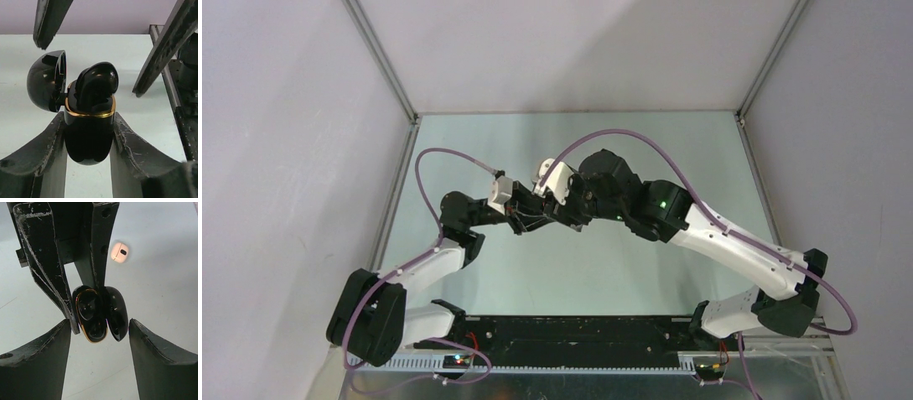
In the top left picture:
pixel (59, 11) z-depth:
12 centimeters.
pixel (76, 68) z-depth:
63 centimeters.
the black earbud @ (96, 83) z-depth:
10 centimeters.
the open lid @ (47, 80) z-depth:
10 centimeters.
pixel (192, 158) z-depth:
43 centimeters.
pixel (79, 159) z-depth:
8 centimeters.
